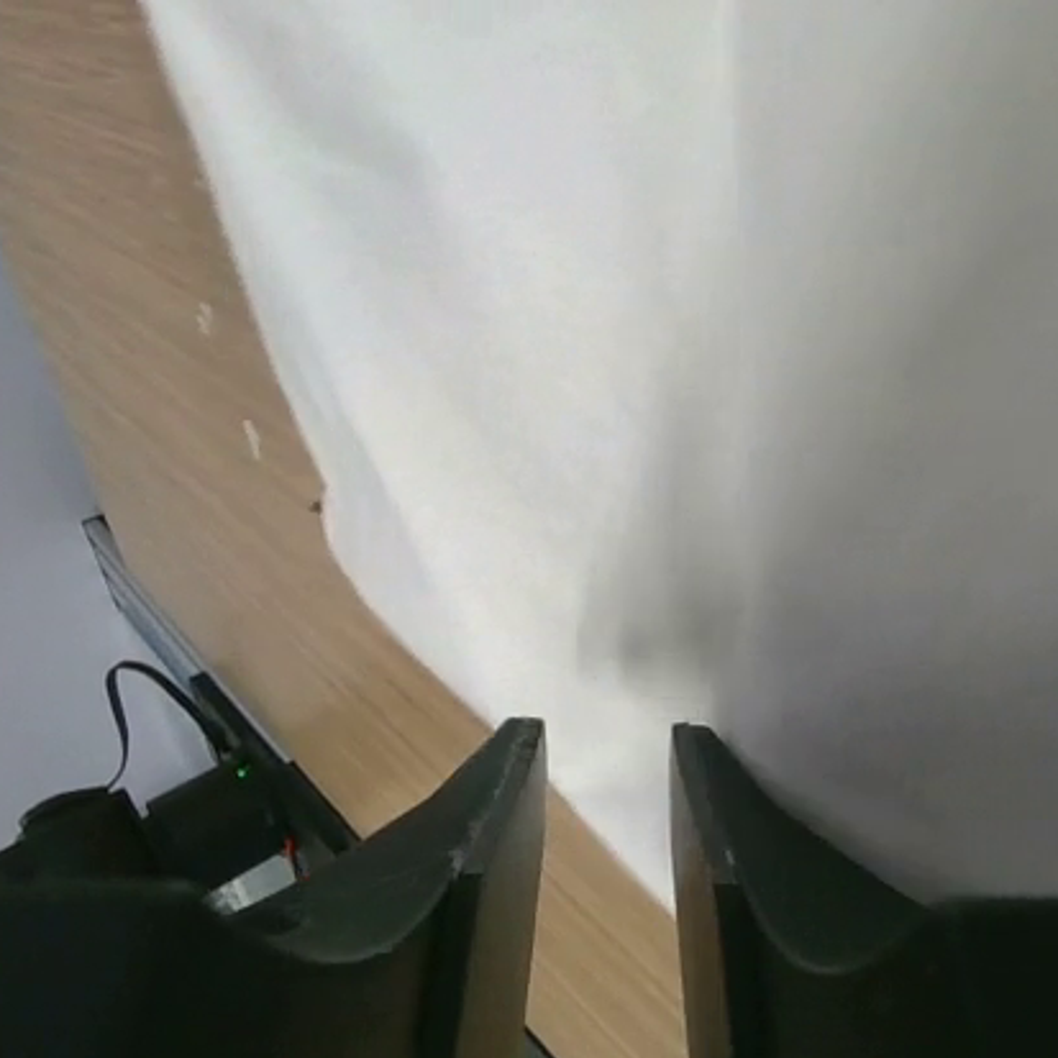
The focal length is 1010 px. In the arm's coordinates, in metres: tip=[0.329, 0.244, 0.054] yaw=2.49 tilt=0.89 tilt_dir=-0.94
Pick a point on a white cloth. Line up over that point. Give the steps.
White cloth: at (905, 390)
Where the gripper would land: (659, 702)
Offset right in the image ≈ 0.028 m
Offset up in the image ≈ 0.059 m
Image right, in the arm's axes = (cos(yaw), sin(yaw)) = (cos(2.49), sin(2.49)) = (-0.795, 0.606)
Image up, in the arm's axes = (-sin(yaw), cos(yaw)) = (-0.606, -0.795)
Move = offset right · image right + offset up · image up = 0.028 · (-0.795, 0.606) + 0.059 · (-0.606, -0.795) = (-0.058, -0.030) m
Goal = tip + move = (0.329, 0.244) + (-0.058, -0.030) = (0.271, 0.214) m
Distance to move = √((-0.058)² + (-0.030)²) = 0.065 m
Already lined up (within 0.02 m)? 0.065 ≥ 0.02, so no
